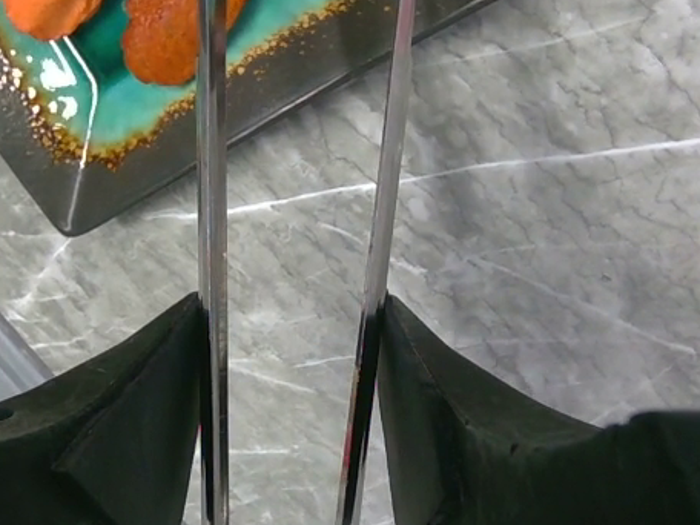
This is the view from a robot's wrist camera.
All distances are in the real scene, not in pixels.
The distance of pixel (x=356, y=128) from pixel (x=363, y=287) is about 0.066m.
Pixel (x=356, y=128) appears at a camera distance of 0.221m.
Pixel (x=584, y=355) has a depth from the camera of 0.248m.
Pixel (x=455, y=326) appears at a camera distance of 0.252m.
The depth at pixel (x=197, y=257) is 0.257m.
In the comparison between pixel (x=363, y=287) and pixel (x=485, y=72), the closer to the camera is pixel (x=485, y=72).
